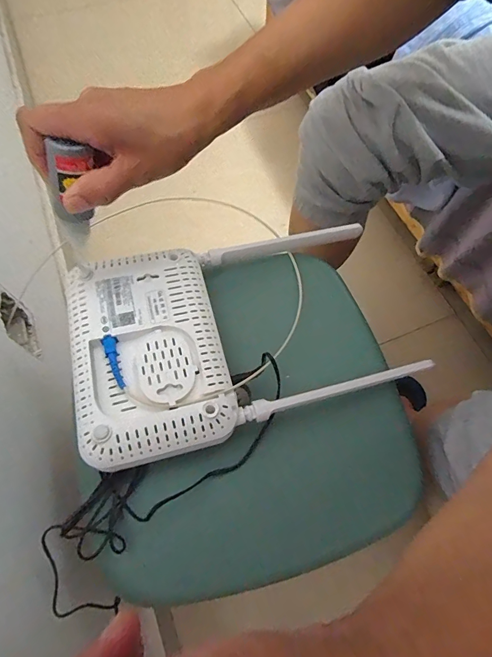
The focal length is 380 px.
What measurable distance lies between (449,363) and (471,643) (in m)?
0.759

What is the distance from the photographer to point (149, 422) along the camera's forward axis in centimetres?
27.7

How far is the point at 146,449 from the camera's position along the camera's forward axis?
0.274 m

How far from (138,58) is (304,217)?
133.1cm

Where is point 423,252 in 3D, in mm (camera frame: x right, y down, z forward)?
(365, -155, 775)

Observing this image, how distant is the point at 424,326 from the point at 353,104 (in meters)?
0.597

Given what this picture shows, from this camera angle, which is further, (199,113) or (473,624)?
(199,113)

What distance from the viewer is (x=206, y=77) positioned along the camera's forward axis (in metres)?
0.265

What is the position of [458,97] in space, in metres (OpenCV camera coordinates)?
(0.209, -0.226, 0.370)

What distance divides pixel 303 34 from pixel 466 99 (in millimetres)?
204

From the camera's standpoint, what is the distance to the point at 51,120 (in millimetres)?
242

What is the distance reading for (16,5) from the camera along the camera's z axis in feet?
4.218

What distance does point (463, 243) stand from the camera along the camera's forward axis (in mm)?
684

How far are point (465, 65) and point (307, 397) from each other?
0.355 m

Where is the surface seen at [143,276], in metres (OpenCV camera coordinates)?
(-0.090, -0.046, 0.334)

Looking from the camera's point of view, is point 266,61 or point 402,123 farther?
point 402,123

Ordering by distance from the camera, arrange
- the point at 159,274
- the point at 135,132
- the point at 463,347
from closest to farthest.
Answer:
the point at 135,132 < the point at 159,274 < the point at 463,347

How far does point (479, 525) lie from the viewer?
0.152 meters

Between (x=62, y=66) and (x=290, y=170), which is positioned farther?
(x=62, y=66)

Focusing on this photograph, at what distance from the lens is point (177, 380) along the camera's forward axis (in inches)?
11.51

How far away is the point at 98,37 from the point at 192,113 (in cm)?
158.9

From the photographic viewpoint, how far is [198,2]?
147.9 cm

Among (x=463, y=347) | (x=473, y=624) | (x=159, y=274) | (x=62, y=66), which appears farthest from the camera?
(x=62, y=66)
